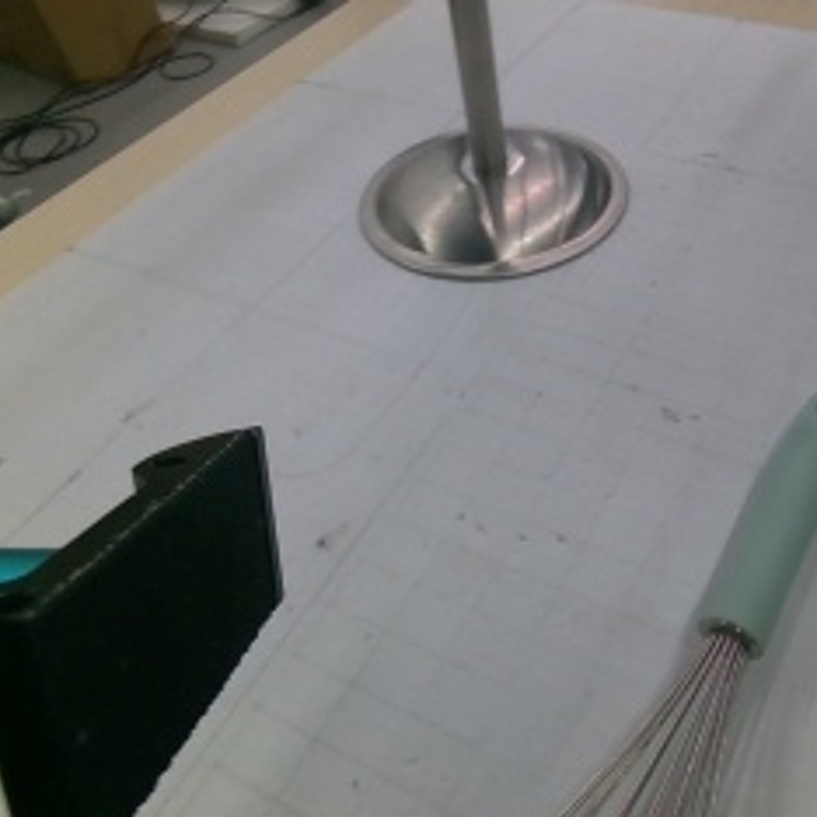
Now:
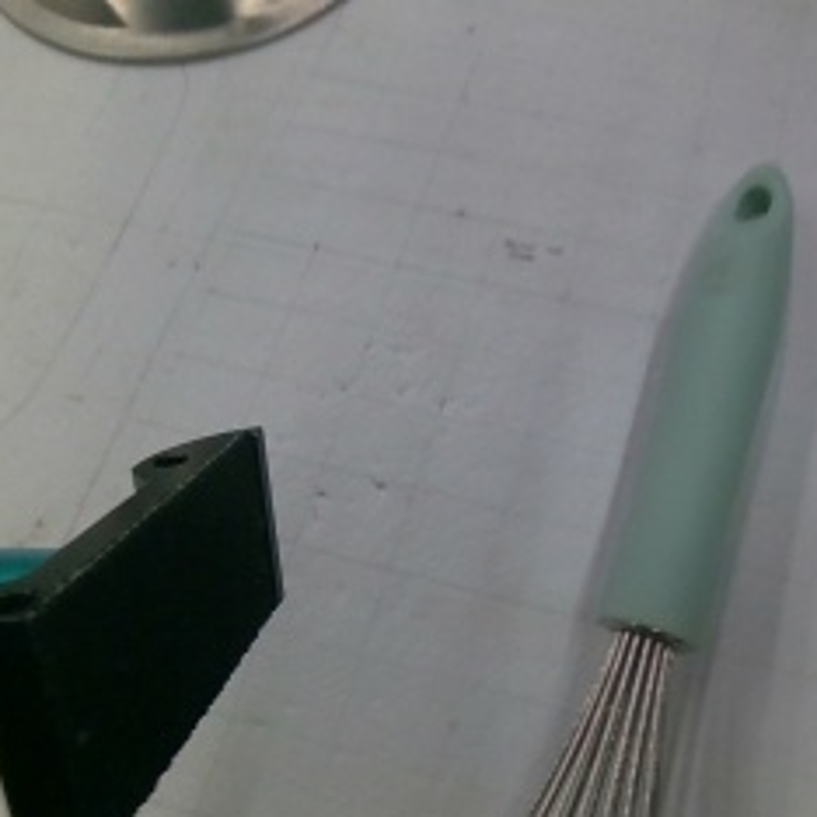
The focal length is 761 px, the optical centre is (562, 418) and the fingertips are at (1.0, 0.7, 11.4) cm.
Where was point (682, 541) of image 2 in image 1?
[760, 580]
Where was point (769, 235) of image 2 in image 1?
out of view
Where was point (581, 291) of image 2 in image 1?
[709, 443]
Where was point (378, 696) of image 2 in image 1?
[541, 665]
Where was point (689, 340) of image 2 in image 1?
[777, 472]
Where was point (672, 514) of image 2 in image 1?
[755, 564]
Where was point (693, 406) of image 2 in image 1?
[775, 508]
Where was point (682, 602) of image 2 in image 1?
[758, 615]
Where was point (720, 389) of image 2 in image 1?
[795, 500]
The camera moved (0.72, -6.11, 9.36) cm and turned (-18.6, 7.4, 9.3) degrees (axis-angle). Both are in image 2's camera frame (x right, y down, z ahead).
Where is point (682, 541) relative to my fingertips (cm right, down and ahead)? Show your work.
In image 1: (760, 580)
Lens distortion: small
Corrected for the turn = (760, 580) rotated by (18.6, -7.4, -9.3) degrees = (659, 305)
Disparity in y = 305 - 541 = -236 px
Pixels from centre = 305 - 418 = -113 px
Depth = (focal length × move down - pixels from centre × move ahead) / disparity = (761 × (-6.11) - (-113) × 9.36) / (-236) = (-4649.71 - (-1057.68)) / (-236) = -3592.03 / (-236) = 15.2 cm
Right of the camera = (x - centre x) × depth / focal length = (682 - 562) × 15.2 / 761 = 2.4 cm
Down from the camera = (y - centre y) × depth / focal length = (541 - 418) × 15.2 / 761 = 2.5 cm
Offset = (right, down, depth) - fingertips = (2.4, 2.5, 15.2) - (1.0, 0.7, 11.4) = (1.4, 1.8, 3.8) cm
If I closed now, would that point be between the fingertips? no
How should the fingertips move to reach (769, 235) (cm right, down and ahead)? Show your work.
In image 1: out of view, so can't triangulate
Depth by eye ≈ 18.5 cm
Right of the camera = (x - centre x) × depth / focal length = (769 - 562) × 18.5 / 761 = 5.0 cm
Down from the camera = (y - centre y) × depth / focal length = (235 - 418) × 18.5 / 761 = -4.4 cm
Offset = (right, down, depth) - fingertips = (5.0, -4.4, 18.5) - (1.0, 0.7, 11.4) = (4.0, -5.1, 7.1) cm
If I closed now, would that point be between the fingertips? no
